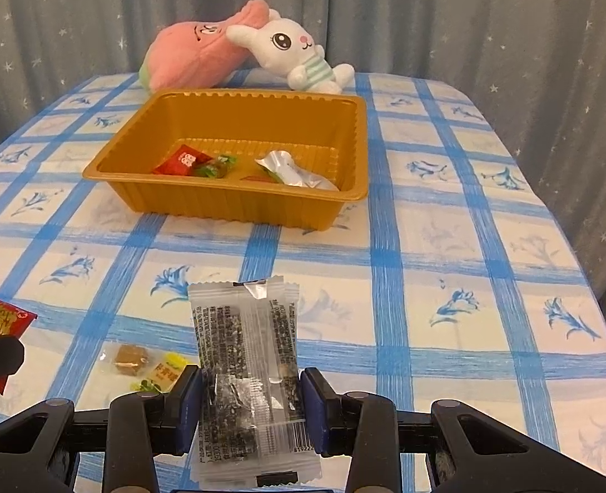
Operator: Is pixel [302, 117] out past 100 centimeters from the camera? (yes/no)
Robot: No.
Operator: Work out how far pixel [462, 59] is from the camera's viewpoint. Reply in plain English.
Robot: Maybe 80.0 centimeters.
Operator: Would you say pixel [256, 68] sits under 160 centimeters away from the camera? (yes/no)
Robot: Yes.
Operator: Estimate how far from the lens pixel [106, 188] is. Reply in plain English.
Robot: 45.0 centimeters.
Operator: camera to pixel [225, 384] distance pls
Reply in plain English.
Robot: Estimated at 13.1 centimeters.
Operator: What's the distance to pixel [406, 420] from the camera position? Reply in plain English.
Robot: Approximately 8.7 centimeters.
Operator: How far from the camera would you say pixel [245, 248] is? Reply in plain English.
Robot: About 38.0 centimeters.
